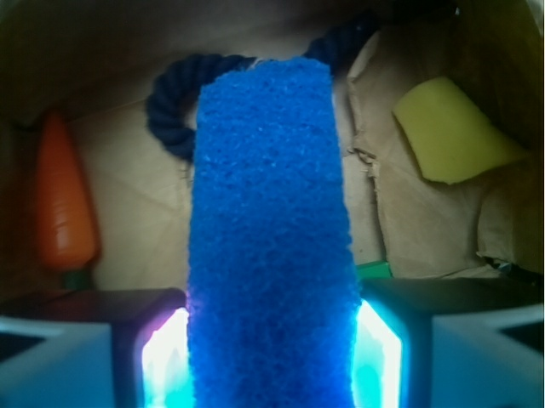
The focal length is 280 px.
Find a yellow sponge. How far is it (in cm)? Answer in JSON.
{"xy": [450, 133], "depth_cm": 13.2}
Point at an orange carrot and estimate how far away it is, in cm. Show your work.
Pixel: (61, 200)
Opposite edges: (31, 205), (91, 197)
Span in pixels = sqrt((91 - 31)^2 + (205 - 197)^2) = 61 px
Real span: about 3.2 cm
Depth = focal length * real span / span in pixels = 280 * 3.2 / 61 = 14.7 cm
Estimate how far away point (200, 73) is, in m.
0.15
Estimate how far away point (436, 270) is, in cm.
15.7
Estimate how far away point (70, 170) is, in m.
0.16
